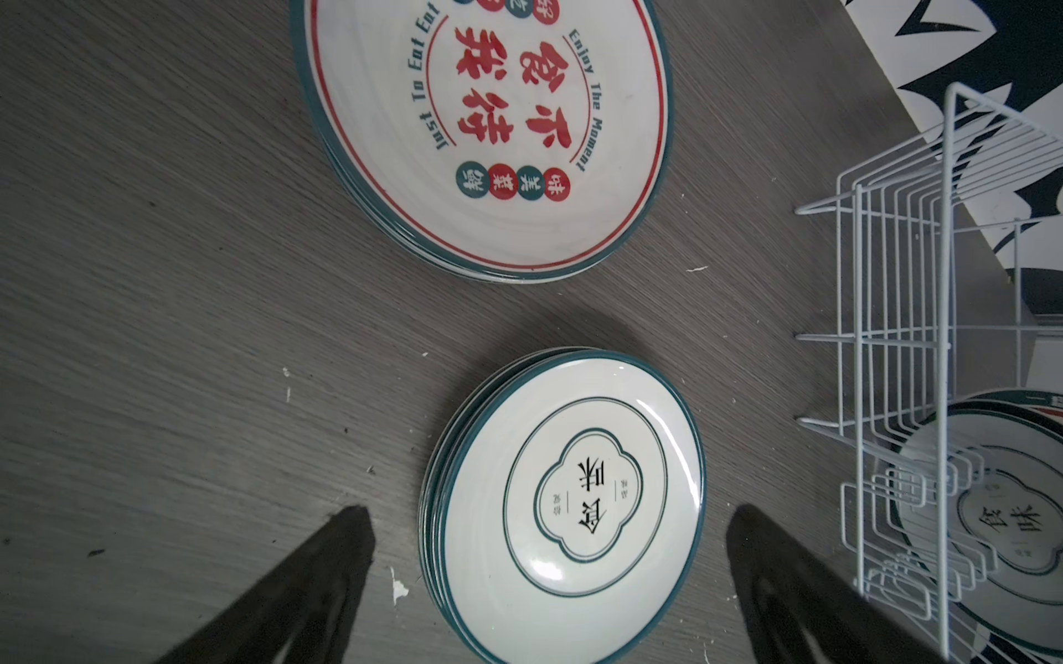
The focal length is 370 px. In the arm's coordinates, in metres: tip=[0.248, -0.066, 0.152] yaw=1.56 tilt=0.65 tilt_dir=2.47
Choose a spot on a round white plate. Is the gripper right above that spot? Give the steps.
Round white plate: at (570, 506)
Going straight down, the gripper lands at: (454, 430)
Error right in the picture ≈ 0.067 m
Error up in the picture ≈ -0.047 m
Picture right, in the arm's axes = (cos(yaw), sin(yaw)) = (cos(1.56), sin(1.56)) = (0.011, 1.000)
Picture up, in the arm's axes = (-sin(yaw), cos(yaw)) = (-1.000, 0.011)
Move = error right × picture right + error up × picture up = 0.067 × (0.011, 1.000) + (-0.047) × (-1.000, 0.011) = (0.048, 0.066) m
New position = tip + move = (0.248, -0.066) + (0.048, 0.066) = (0.296, 0.000) m
Length of the move = √(0.048² + 0.066²) = 0.082 m
Lined up (within 0.02 m)? 0.082 ≥ 0.02, so no
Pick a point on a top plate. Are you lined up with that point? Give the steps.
Top plate: at (489, 112)
Going straight down, the gripper lands at: (454, 430)
Error right in the picture ≈ 0.015 m
Error up in the picture ≈ 0.157 m
Picture right, in the arm's axes = (cos(yaw), sin(yaw)) = (cos(1.56), sin(1.56)) = (0.011, 1.000)
Picture up, in the arm's axes = (-sin(yaw), cos(yaw)) = (-1.000, 0.011)
Move = error right × picture right + error up × picture up = 0.015 × (0.011, 1.000) + 0.157 × (-1.000, 0.011) = (-0.157, 0.017) m
New position = tip + move = (0.248, -0.066) + (-0.157, 0.017) = (0.091, -0.049) m
Length of the move = √((-0.157)² + 0.017²) = 0.158 m
Lined up (within 0.02 m)? 0.158 ≥ 0.02, so no
